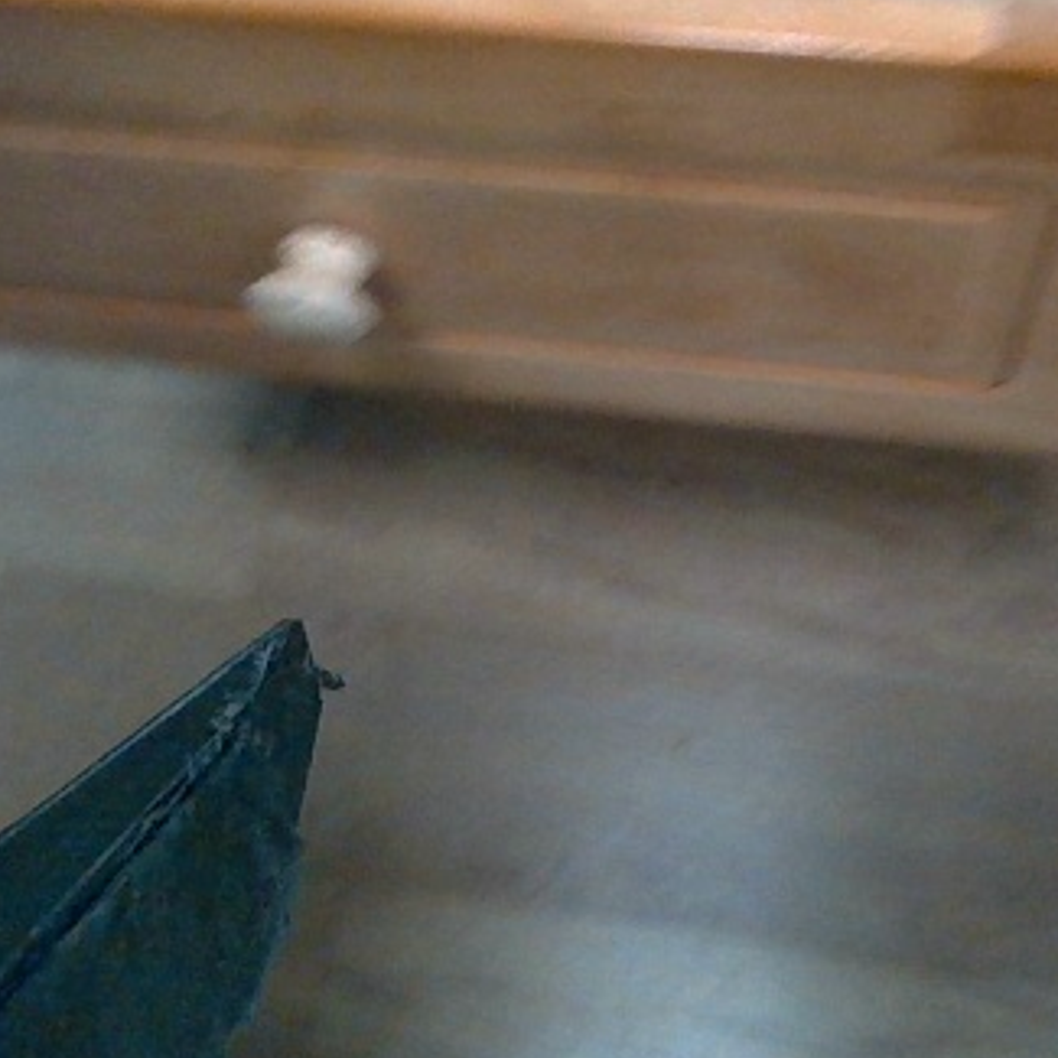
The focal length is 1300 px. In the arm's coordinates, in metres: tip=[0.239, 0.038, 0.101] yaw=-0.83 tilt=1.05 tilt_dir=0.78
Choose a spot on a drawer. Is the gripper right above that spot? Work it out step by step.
Drawer: pixel (815, 86)
Where the gripper would land: (813, 1020)
Offset right in the image ≈ 0.003 m
Offset up in the image ≈ 0.108 m
Image right, in the arm's axes = (cos(yaw), sin(yaw)) = (cos(-0.83), sin(-0.83)) = (0.675, -0.738)
Image up, in the arm's axes = (-sin(yaw), cos(yaw)) = (0.738, 0.675)
Move = offset right · image right + offset up · image up = 0.003 · (0.675, -0.738) + 0.108 · (0.738, 0.675) = (0.082, 0.071) m
Goal = tip + move = (0.239, 0.038) + (0.082, 0.071) = (0.321, 0.109) m
Distance to move = √(0.082² + 0.071²) = 0.108 m
Lined up (within 0.02 m)? 0.108 ≥ 0.02, so no
